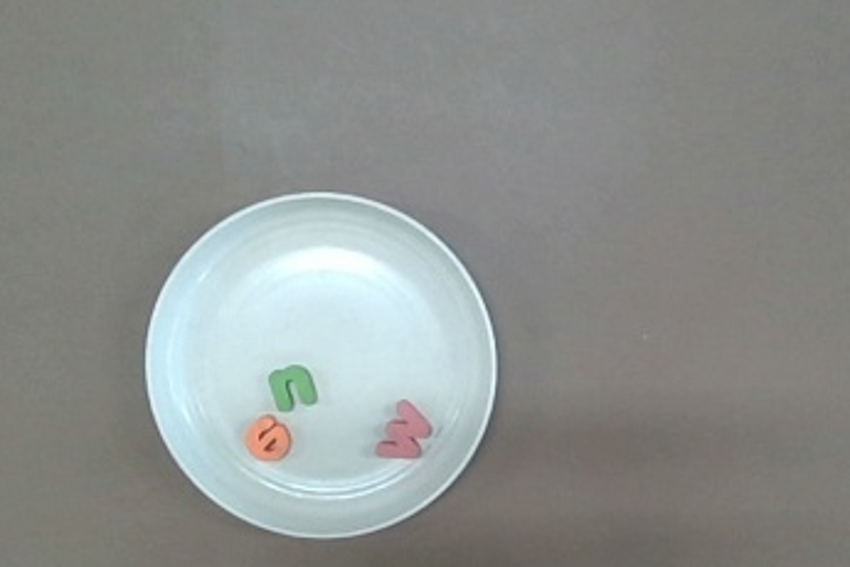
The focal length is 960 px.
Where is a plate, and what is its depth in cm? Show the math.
Position in the image: (321, 363)
Endpoints: (146, 364), (496, 364)
Span in pixels = 496 - 146 = 350 px
True span ≈ 20.0 cm
Depth = focal length * true span / span in pixels = 960 * 20.0 / 350 = 54.9 cm
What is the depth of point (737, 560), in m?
0.581
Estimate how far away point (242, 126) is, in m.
0.549
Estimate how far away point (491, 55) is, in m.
0.546
